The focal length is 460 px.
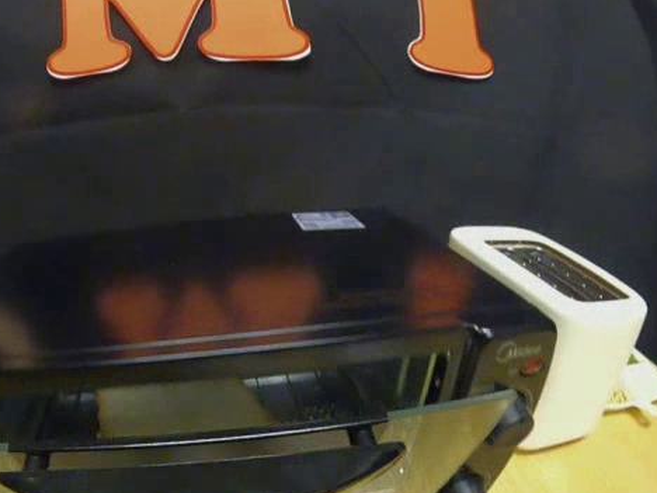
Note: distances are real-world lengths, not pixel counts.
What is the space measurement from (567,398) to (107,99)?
626 mm

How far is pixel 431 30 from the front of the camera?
1.992 feet

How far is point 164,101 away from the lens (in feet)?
1.772

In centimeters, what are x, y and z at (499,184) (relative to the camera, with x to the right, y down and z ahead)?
(27.8, -12.3, 70.4)

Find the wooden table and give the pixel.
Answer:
[629,490]

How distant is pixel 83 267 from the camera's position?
0.248 m

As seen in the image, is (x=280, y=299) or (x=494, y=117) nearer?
(x=280, y=299)

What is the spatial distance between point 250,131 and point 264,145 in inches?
1.09

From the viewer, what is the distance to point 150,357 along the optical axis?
15.5 centimetres

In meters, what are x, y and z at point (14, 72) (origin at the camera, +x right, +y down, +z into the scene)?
(-0.380, -0.298, 0.473)

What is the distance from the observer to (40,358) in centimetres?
14.7

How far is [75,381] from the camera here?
5.75 inches

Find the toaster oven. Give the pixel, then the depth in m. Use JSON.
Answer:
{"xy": [236, 378], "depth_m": 0.165}

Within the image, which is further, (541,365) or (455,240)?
(455,240)

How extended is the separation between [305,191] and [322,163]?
50 mm

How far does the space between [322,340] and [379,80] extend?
53.8 centimetres

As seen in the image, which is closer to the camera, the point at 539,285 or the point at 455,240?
the point at 539,285

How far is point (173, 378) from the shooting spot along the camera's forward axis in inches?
6.18

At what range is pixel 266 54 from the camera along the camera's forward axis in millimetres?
554
